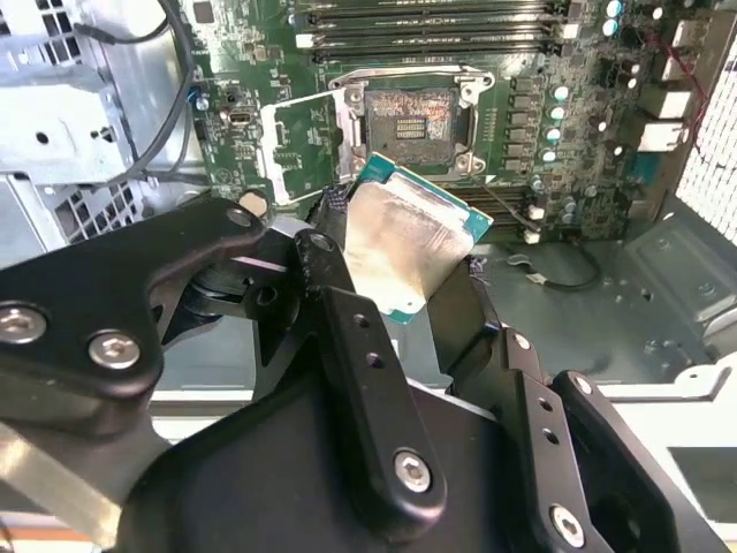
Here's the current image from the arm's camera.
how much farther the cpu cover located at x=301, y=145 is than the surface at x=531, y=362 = 19.5 centimeters
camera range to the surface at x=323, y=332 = 8.5 centimeters
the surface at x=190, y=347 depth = 26.6 centimeters
